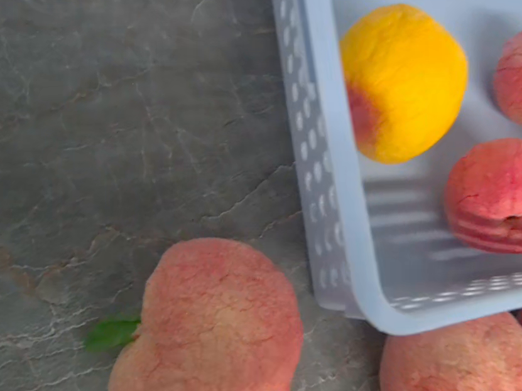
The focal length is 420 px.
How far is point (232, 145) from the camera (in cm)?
22.2
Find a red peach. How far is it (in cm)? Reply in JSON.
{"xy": [205, 367], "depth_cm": 14.0}
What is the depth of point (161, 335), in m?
0.142
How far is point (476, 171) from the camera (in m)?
0.222
